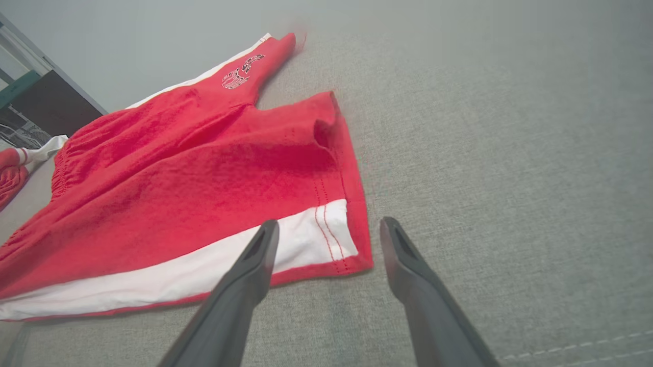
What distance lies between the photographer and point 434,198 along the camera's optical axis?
0.133 metres

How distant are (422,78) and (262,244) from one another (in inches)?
6.81

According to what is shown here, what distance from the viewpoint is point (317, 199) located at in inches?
5.87

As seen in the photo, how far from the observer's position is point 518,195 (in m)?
0.119

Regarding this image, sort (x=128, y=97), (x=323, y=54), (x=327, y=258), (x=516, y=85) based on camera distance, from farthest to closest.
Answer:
(x=128, y=97), (x=323, y=54), (x=516, y=85), (x=327, y=258)

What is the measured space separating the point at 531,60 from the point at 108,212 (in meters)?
0.318

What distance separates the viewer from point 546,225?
0.359ft

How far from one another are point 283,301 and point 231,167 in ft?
0.304

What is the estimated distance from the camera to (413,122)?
16.4 centimetres

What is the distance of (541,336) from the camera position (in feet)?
0.309

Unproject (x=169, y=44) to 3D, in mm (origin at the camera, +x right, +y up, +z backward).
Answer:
(-418, 433, -659)

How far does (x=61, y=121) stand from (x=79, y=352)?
1.748 m

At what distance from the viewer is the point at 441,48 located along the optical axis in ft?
0.658

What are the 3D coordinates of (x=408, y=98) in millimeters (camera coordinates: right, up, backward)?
(59, 77, -178)

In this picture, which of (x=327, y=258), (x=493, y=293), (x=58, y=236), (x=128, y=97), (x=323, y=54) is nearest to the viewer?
(x=493, y=293)

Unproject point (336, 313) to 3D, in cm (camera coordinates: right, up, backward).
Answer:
(0.5, -5.3, -12.3)

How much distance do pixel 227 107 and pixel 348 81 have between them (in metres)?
0.109

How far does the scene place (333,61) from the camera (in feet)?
0.802

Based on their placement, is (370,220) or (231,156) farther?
(231,156)

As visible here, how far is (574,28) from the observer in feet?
0.550

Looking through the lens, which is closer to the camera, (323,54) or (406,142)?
(406,142)

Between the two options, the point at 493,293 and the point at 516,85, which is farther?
the point at 516,85
